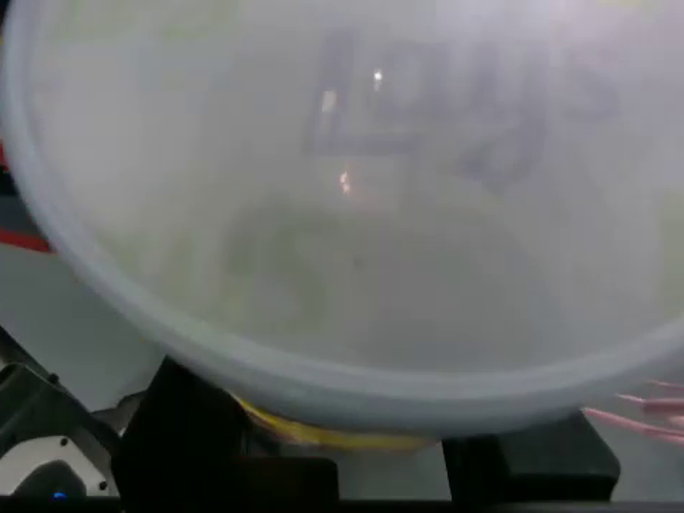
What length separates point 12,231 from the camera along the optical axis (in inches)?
43.29

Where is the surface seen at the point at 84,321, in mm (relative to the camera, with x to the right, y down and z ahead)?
(-607, 154, 1046)

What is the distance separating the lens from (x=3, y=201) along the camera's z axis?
112.4 cm

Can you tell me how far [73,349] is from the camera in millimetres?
1021

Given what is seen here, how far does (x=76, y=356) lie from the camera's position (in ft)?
3.33

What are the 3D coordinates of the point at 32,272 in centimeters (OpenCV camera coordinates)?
(-78.5, 4.2, 110.9)

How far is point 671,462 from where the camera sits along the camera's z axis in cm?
93.6

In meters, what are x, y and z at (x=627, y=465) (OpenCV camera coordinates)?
(0.544, 0.401, 0.947)

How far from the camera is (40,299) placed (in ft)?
3.56

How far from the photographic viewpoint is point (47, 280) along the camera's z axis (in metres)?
1.09

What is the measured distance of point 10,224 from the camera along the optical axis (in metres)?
1.10

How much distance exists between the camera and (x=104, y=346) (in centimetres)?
100.9
